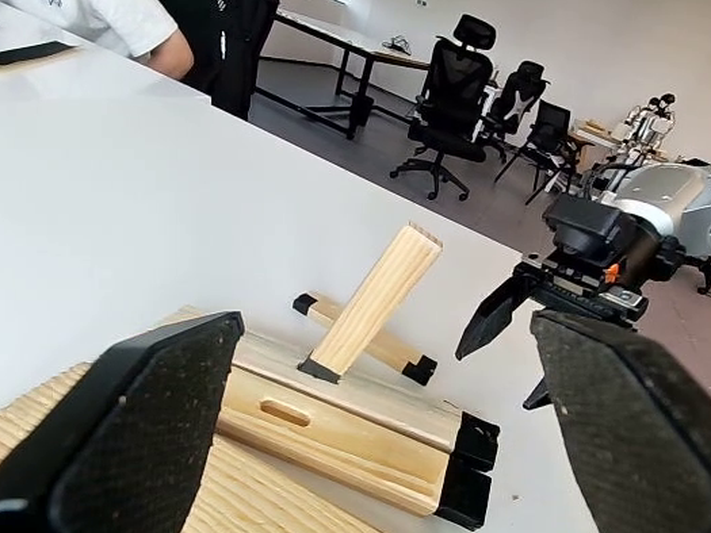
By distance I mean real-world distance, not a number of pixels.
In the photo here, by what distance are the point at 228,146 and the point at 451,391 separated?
46.9cm

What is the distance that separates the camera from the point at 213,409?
0.084 metres

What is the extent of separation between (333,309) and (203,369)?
0.877 ft

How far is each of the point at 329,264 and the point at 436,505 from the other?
10.12 inches

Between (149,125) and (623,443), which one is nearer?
(623,443)

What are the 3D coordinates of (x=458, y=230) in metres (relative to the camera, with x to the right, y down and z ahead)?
(0.156, -0.053, 0.616)

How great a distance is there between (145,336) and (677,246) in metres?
0.316

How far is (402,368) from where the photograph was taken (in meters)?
0.317

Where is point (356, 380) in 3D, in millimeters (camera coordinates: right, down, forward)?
(1, 77, 271)

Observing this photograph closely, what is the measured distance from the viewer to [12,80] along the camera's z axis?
579 mm

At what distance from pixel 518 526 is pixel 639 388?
0.778 feet

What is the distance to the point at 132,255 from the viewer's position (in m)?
0.347

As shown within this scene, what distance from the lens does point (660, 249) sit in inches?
10.35

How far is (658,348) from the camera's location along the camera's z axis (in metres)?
0.064

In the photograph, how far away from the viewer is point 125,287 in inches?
12.34

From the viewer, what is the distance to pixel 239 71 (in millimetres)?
1274

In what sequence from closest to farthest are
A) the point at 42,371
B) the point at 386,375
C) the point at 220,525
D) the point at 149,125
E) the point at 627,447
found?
1. the point at 627,447
2. the point at 220,525
3. the point at 42,371
4. the point at 386,375
5. the point at 149,125

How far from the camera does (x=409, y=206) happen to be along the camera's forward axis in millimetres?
638

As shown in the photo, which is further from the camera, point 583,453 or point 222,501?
point 222,501

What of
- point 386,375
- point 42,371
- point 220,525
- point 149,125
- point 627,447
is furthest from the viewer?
point 149,125

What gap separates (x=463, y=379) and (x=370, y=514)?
0.153 meters

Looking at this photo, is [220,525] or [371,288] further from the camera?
[371,288]

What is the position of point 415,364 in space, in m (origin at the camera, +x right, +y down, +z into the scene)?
(0.047, 0.078, 0.317)
